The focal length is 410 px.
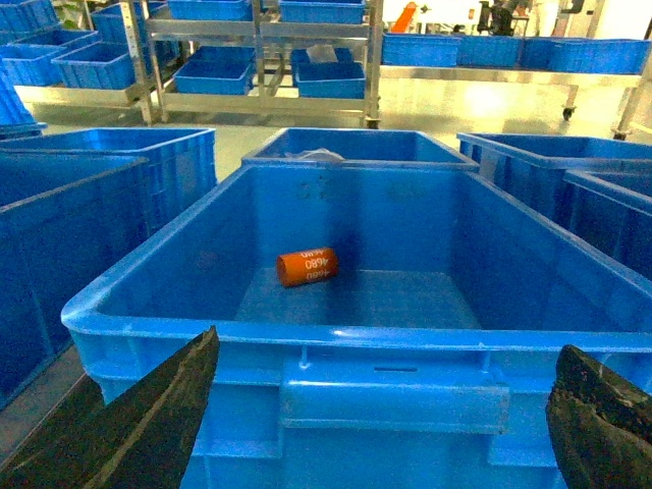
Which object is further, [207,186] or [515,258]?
[207,186]

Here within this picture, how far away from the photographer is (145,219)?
2.027ft

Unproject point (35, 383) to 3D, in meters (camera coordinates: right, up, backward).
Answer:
(-0.260, -0.114, -0.357)

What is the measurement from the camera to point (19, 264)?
36.7 cm

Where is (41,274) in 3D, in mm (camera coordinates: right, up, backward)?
(-282, -20, -395)

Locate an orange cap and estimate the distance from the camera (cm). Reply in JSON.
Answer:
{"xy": [306, 267], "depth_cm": 56.5}

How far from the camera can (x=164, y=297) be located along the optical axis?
28.6cm

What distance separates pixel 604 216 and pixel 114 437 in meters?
0.583

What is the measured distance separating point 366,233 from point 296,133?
49.3 cm

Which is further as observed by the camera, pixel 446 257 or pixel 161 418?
pixel 446 257

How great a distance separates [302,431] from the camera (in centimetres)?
20.6

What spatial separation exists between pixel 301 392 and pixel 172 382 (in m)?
0.107

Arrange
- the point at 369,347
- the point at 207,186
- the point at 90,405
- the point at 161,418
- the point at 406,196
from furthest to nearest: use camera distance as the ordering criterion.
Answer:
the point at 207,186
the point at 406,196
the point at 90,405
the point at 369,347
the point at 161,418

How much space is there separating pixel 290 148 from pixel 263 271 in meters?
0.479

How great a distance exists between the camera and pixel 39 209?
38.9cm

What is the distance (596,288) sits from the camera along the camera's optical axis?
27.1 centimetres

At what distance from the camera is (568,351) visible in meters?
0.096

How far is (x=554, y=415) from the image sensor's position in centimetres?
9.8
